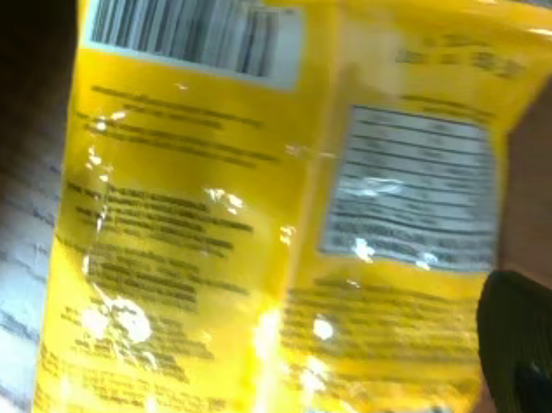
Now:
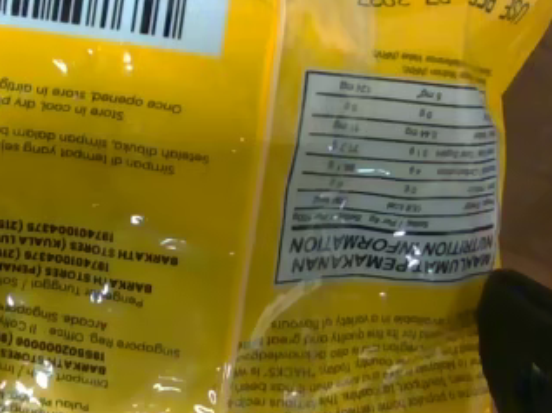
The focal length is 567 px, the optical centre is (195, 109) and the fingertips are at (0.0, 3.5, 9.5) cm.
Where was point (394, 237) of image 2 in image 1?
[411, 230]
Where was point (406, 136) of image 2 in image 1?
[422, 156]
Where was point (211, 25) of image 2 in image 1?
[288, 69]
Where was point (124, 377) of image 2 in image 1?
[208, 306]
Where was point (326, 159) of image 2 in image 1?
[361, 167]
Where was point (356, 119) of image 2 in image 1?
[385, 141]
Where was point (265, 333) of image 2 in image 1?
[309, 287]
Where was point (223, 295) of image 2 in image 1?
[281, 256]
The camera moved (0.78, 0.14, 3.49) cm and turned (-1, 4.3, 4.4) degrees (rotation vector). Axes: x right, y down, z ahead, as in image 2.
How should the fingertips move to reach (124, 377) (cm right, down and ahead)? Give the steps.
Same point in image 1: (208, 306)
Lens distortion: small
With the camera's turn undone = (208, 306) rotated by (1, -4.3, -4.4) degrees = (180, 295)
Parallax in y = 295 - 377 = -82 px
Pixels from centre = 295 - 109 = 186 px
Depth = (focal length · move down - pixels from centre · move ahead) / parallax = (567 · 0.14 - 186 · 3.49) / (-82) = (79.38 - 649.14) / (-82) = -569.76 / (-82) = 6.9 cm
Right of the camera = (x - centre x) · depth / focal length = (124 - 195) · 6.9 / 567 = -0.9 cm
Down from the camera = (y - centre y) · depth / focal length = (377 - 109) · 6.9 / 567 = 3.3 cm
From the fingertips = (right, down, depth) - fingertips = (-0.9, 3.3, 6.9) - (0.0, 3.5, 9.5) = (-0.9, -0.2, -2.6) cm
Would closing now pinch that exact spot? maybe
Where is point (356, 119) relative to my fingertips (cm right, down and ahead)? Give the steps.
Same point in image 1: (385, 141)
Lens distortion: small, but the point shifts too little to triangulate reliably
Estimated depth ≈ 8.0 cm
Right of the camera = (x - centre x) · depth / focal length = (356 - 195) · 8.0 / 567 = 2.3 cm
Down from the camera = (y - centre y) · depth / focal length = (119 - 109) · 8.0 / 567 = 0.1 cm
From the fingertips = (right, down, depth) - fingertips = (2.3, 0.1, 8.0) - (0.0, 3.5, 9.5) = (2.3, -3.4, -1.5) cm
Would closing now pinch that exact spot? no
